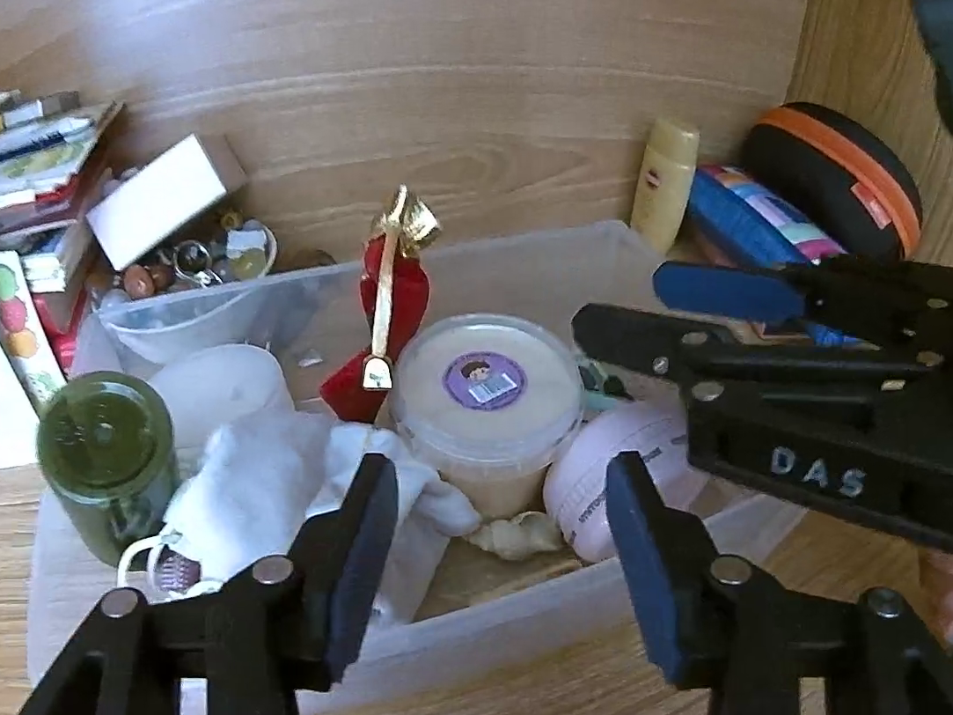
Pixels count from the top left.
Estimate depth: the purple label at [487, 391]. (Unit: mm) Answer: 184 mm
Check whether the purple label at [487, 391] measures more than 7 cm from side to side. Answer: no
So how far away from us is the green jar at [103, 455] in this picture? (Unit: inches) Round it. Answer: 4 in
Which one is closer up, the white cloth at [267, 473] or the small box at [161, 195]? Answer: the white cloth
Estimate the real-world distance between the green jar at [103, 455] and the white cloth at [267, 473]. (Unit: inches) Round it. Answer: 2 in
